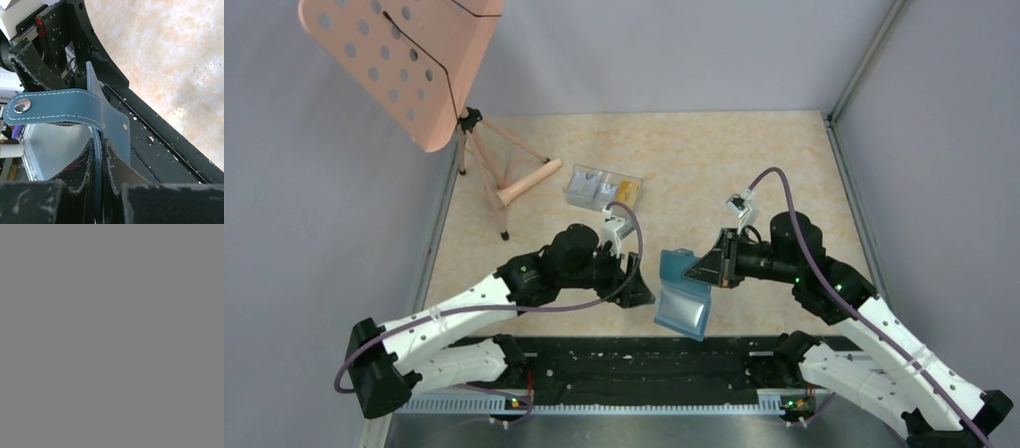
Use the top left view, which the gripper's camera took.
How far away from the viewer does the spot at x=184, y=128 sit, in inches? The camera is separated from the spot at x=184, y=128 by 14.5 in.
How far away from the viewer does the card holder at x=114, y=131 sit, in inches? The camera is separated from the card holder at x=114, y=131 by 6.1 in.
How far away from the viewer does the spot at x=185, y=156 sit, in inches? The camera is separated from the spot at x=185, y=156 by 14.5 in.
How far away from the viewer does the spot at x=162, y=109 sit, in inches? The camera is separated from the spot at x=162, y=109 by 16.0 in.
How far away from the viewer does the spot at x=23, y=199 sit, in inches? The camera is separated from the spot at x=23, y=199 by 1.2 in.
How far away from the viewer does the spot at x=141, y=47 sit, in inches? The camera is separated from the spot at x=141, y=47 by 18.1 in.
